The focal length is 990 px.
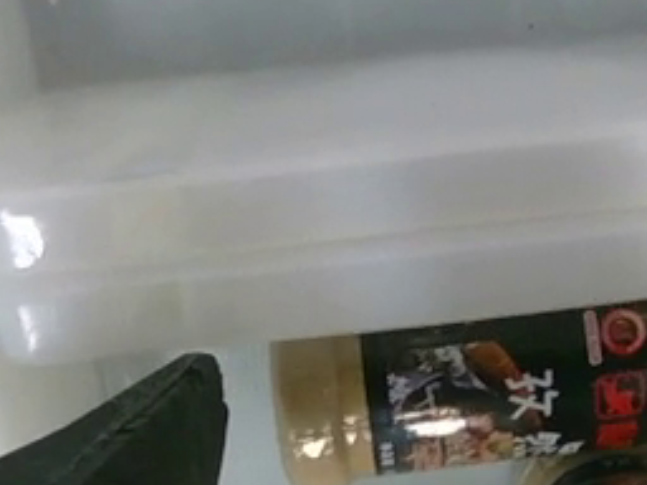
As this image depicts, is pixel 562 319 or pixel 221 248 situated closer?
pixel 221 248

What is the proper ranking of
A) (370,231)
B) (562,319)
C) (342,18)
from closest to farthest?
(370,231)
(562,319)
(342,18)

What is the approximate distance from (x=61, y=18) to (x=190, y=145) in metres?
0.069

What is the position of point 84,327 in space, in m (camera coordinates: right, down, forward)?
(-0.028, 0.010, 0.122)

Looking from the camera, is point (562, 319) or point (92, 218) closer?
point (92, 218)

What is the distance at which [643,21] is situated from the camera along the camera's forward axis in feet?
0.592

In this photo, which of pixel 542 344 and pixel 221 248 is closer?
pixel 221 248

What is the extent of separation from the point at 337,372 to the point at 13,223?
63mm

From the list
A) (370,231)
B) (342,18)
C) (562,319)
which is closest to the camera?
(370,231)

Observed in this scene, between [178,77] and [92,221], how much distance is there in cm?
7.4

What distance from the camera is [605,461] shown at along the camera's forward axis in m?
0.176

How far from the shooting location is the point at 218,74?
0.184 m

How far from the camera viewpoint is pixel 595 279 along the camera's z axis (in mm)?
116

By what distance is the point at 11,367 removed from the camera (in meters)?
0.165

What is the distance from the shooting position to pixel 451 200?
0.114m

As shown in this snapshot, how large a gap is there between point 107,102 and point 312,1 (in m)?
0.041

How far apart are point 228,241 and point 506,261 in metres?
0.033

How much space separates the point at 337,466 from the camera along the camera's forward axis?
0.168 meters

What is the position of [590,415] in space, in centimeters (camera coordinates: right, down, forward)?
(4.6, 3.0, 16.4)

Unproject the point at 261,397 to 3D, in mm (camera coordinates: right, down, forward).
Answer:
(-12, 32, 206)

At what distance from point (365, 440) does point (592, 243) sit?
6.5cm

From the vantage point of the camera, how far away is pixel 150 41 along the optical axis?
0.184 m

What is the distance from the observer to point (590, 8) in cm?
18.0
